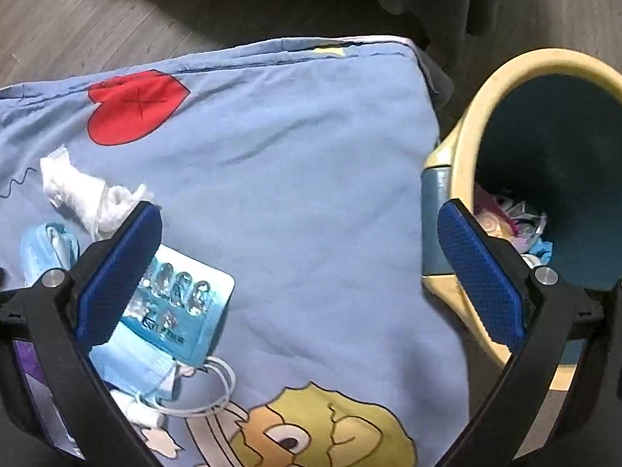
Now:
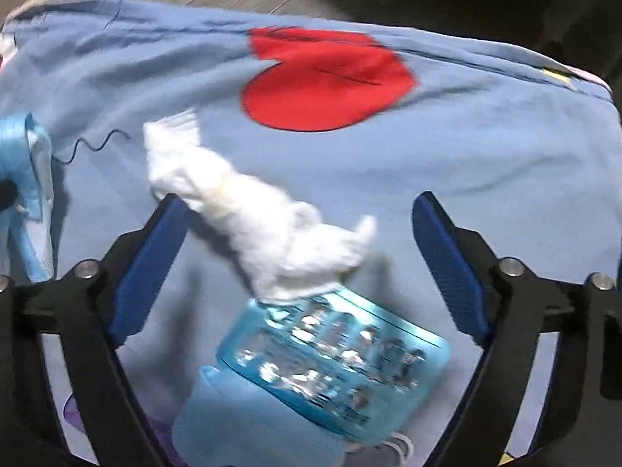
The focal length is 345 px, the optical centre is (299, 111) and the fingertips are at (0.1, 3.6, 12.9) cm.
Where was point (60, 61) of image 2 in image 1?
out of view
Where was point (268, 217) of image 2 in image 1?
[88, 195]
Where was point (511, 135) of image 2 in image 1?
[267, 111]
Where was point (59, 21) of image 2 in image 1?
out of view
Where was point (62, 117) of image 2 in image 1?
out of view
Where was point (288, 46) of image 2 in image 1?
[109, 91]
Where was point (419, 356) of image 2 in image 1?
[204, 285]
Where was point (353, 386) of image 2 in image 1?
[164, 310]
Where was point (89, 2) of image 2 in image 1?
[6, 90]
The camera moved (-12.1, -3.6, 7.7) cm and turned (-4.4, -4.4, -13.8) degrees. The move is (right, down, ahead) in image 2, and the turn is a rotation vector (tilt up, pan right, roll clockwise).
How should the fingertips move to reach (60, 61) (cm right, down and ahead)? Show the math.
In image 1: out of view, so can't triangulate
Depth ~ 19.1 cm
Right of the camera ~ -16.2 cm
Down from the camera ~ -3.4 cm
From the fingertips = (right, down, depth) - fingertips = (-16.2, -3.4, 19.1) - (0.1, 3.6, 12.9) = (-16.3, -7.0, 6.2) cm
Is that point where the fingertips would close? no
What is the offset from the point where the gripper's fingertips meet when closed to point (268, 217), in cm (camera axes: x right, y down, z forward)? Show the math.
In image 1: (88, 195)
Lens distortion: too large to triangulate
Depth ~ 13.0 cm
Right of the camera = (x - centre x) * depth / focal length = (268 - 299) * 13.0 / 345 = -1.2 cm
Down from the camera = (y - centre y) * depth / focal length = (217 - 111) * 13.0 / 345 = 4.0 cm
From the fingertips = (right, down, depth) - fingertips = (-1.2, 4.0, 13.0) - (0.1, 3.6, 12.9) = (-1.3, 0.4, 0.1) cm
Is that point where the fingertips would close? yes
